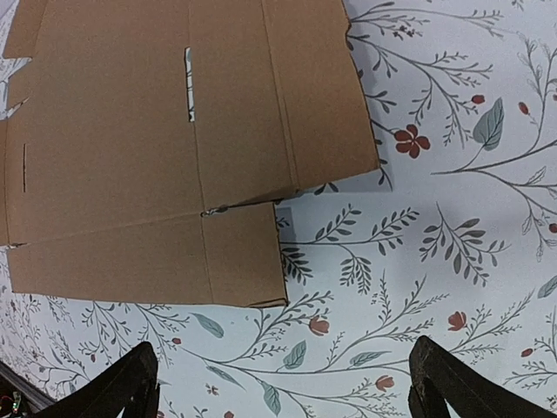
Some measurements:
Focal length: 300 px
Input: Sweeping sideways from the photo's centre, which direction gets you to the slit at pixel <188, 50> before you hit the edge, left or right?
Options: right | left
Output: left
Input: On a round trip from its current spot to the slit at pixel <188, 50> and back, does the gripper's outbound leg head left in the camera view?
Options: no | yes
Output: yes
